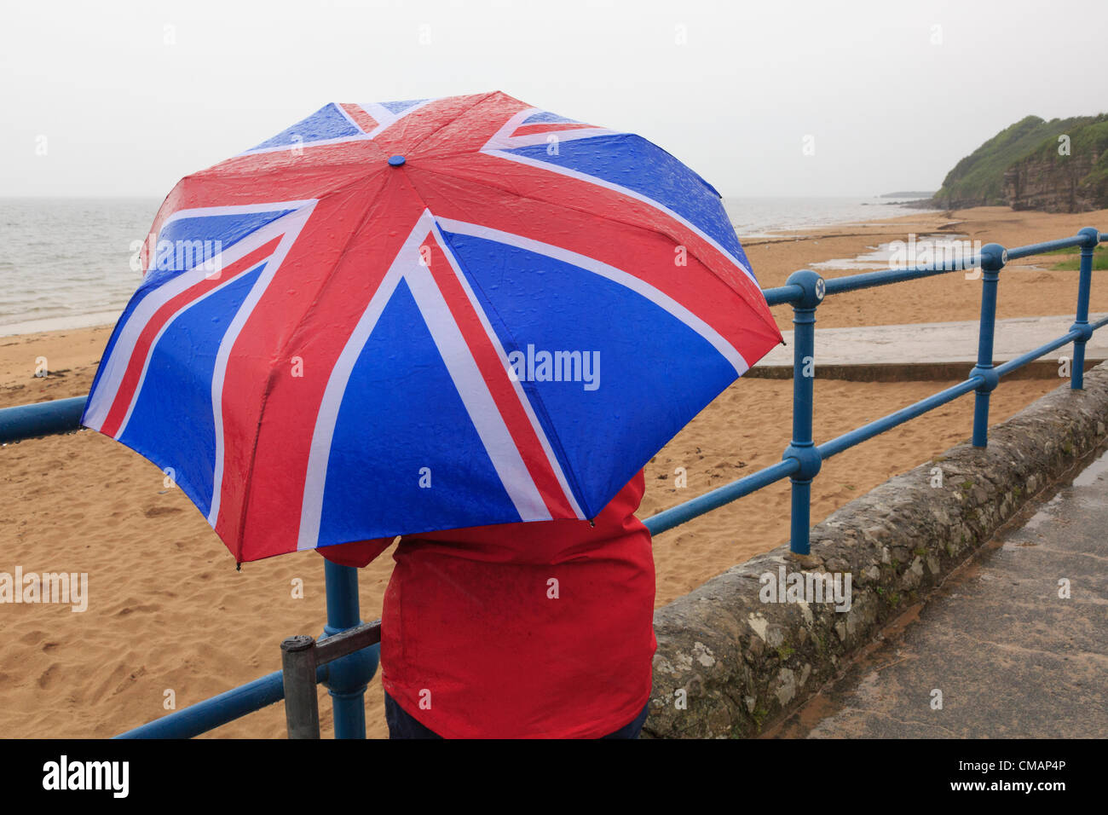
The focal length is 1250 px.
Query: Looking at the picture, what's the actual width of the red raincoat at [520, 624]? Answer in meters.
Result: About 0.421m.
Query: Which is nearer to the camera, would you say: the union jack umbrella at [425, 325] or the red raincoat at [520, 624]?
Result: The union jack umbrella.
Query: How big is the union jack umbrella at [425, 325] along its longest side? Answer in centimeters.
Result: About 92.7cm.
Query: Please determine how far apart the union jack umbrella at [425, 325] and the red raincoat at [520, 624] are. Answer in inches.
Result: About 20.7in.
